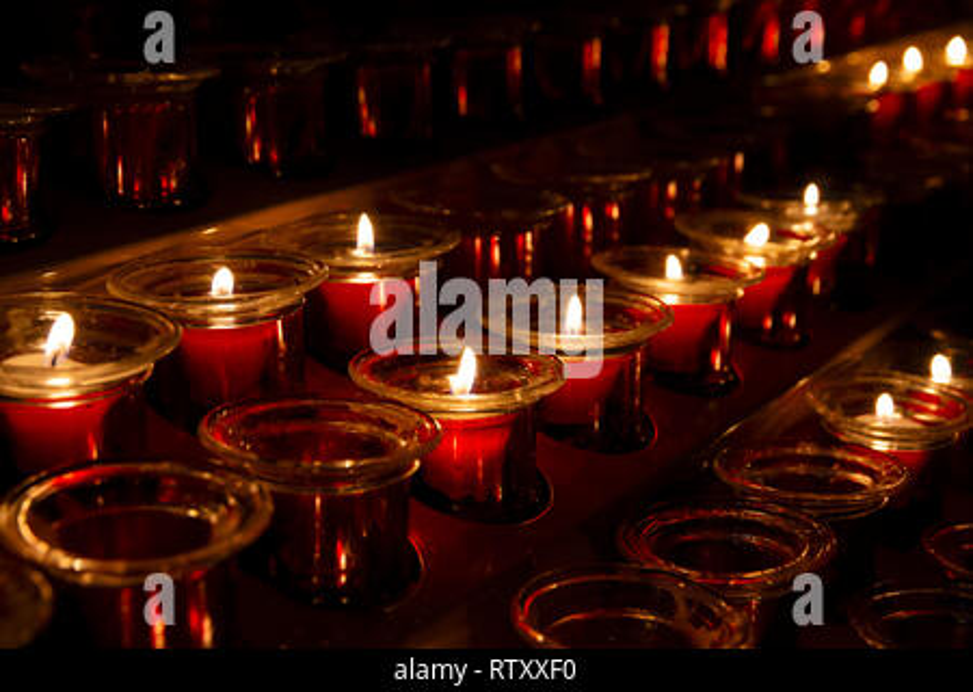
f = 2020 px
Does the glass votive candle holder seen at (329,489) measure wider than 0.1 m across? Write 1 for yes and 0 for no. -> 0
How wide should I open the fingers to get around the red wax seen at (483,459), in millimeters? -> Roughly 37 mm
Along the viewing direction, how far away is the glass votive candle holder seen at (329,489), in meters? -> Roughly 0.574 m
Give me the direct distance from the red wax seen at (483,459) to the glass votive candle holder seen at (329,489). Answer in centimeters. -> Roughly 8.0 cm
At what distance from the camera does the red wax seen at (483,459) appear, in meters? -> Roughly 0.641 m
